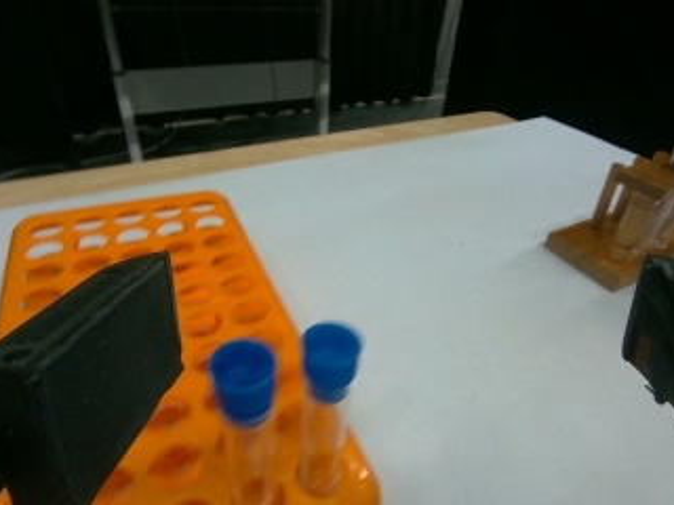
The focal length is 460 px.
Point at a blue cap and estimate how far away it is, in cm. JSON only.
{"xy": [331, 341], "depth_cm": 12.5}
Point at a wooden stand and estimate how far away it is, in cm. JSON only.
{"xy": [664, 219], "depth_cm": 34.5}
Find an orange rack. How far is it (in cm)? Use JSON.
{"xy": [169, 472], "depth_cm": 15.9}
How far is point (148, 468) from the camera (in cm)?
15.9
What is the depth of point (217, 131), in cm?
214.0
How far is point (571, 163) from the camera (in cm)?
54.3
